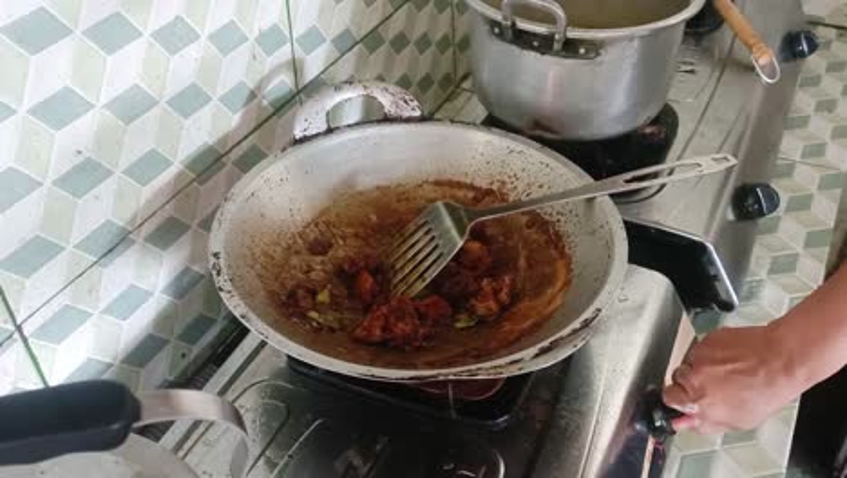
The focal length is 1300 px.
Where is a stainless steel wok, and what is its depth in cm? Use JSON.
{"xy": [409, 163], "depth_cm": 119.2}
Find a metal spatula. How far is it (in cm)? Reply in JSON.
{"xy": [460, 219], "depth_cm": 111.1}
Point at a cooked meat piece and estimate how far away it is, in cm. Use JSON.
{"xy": [393, 326], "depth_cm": 105.0}
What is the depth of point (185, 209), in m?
1.129
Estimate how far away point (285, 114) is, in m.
1.227
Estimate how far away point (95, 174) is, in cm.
102.8
